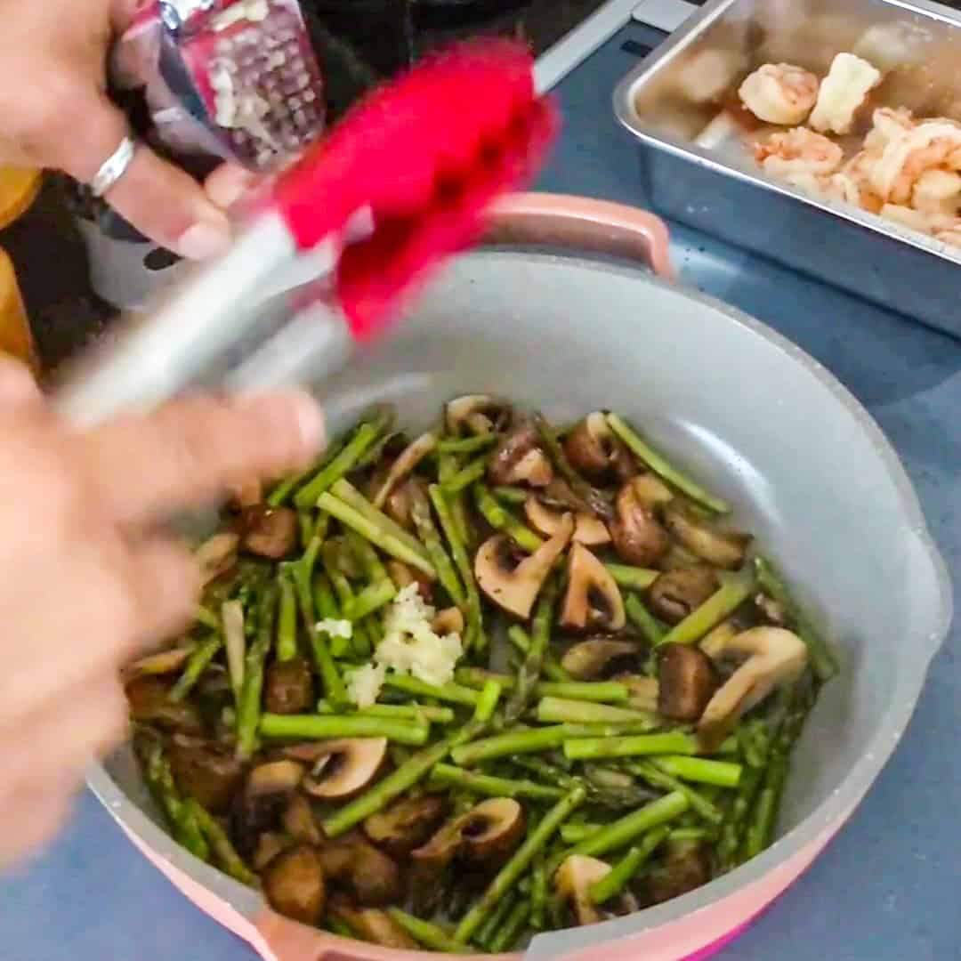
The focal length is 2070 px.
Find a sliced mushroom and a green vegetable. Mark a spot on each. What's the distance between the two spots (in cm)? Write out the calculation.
Sliced mushroom: at (751, 677), depth ≈ 73.6 cm
Green vegetable: at (664, 466), depth ≈ 80.8 cm
Difference across the image ≈ 7.9 cm
Depth difference = 80.8 - 73.6 = 7.2 cm
Distance = √(difference across the image² + depth difference²) = √(7.9² + 7.2²) = 10.7 cm
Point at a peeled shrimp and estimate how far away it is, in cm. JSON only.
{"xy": [843, 93], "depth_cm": 91.4}
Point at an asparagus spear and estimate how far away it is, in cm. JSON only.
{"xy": [255, 674], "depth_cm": 74.2}
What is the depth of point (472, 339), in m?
0.83
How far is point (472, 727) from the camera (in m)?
0.73
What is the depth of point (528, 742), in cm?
72.7
